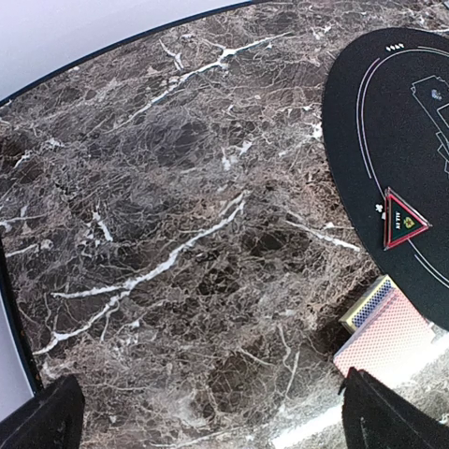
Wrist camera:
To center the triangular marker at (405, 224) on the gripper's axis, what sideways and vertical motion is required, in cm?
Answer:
Go 21.7 cm right and 3.6 cm down.
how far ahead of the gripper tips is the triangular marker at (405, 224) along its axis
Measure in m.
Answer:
Looks like 0.221 m.
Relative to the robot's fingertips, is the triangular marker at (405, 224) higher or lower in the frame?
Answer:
The triangular marker at (405, 224) is higher in the frame.
